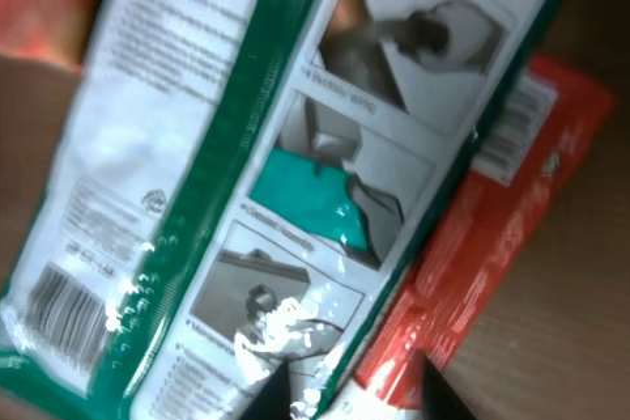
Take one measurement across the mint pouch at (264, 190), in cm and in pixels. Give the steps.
Actual span ~ 13.2 cm
Opposite edges: (80, 90), (405, 267)
Span in pixels = sqrt((405 - 80)**2 + (267 - 90)**2) = 370 px
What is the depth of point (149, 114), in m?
0.147
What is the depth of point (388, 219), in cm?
13.5
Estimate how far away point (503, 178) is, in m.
0.132
